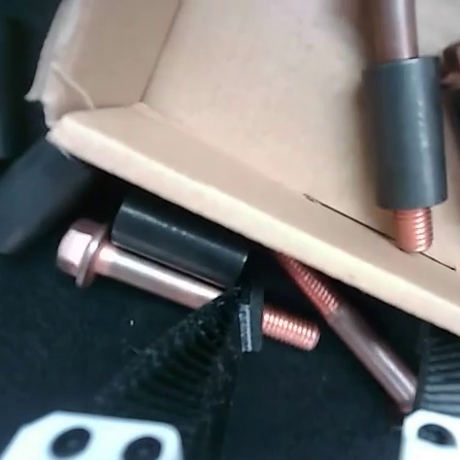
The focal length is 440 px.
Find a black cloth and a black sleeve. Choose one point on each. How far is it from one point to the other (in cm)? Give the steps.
Black cloth: at (27, 340), depth ≈ 13.5 cm
Black sleeve: at (178, 238), depth ≈ 12.1 cm
Difference in the image plane ≈ 5.9 cm
Depth difference = 13.5 − 12.1 = 1.4 cm
Straight-line distance = √(difference in the image plane² + depth difference²) = √(5.9² + 1.4²) = 6.1 cm
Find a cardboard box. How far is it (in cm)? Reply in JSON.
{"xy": [261, 218], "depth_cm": 9.1}
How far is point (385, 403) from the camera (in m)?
0.14
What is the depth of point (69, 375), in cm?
13.9
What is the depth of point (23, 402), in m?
0.14
